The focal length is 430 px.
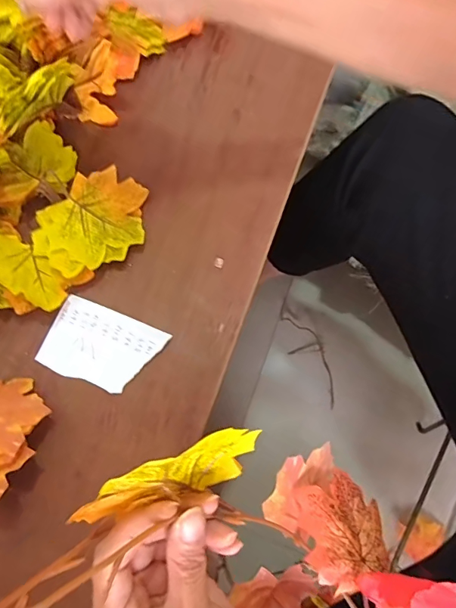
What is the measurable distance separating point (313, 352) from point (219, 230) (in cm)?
49.0

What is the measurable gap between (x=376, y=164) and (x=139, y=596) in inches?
16.38

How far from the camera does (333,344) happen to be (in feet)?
2.737

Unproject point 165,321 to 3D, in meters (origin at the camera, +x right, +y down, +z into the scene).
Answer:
(-0.053, 0.016, 0.360)

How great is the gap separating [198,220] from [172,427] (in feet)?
0.603

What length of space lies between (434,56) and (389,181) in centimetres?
14.0

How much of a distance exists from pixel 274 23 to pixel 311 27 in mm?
25

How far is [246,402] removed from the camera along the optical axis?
0.786 m

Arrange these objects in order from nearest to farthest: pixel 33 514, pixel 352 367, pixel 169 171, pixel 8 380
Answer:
pixel 33 514, pixel 8 380, pixel 169 171, pixel 352 367

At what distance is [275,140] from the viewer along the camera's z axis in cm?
43.5

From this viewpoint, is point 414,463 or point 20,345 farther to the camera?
point 414,463

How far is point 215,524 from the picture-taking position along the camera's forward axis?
0.666 ft

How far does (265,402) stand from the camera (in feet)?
2.591

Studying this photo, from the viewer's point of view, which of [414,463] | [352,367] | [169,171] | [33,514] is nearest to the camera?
[33,514]

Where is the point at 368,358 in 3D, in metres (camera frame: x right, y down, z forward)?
(0.254, 0.106, 0.824)

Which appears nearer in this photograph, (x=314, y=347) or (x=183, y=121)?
(x=183, y=121)

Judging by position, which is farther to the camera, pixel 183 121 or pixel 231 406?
pixel 231 406

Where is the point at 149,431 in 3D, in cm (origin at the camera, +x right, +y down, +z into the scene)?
(-6.3, 10.2, 32.9)

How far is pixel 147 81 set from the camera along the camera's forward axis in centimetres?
46.4

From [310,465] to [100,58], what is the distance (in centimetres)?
41.3

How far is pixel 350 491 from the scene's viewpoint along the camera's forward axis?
0.303 m

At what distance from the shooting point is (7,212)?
0.400 meters

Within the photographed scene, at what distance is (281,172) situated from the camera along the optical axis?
1.379 feet
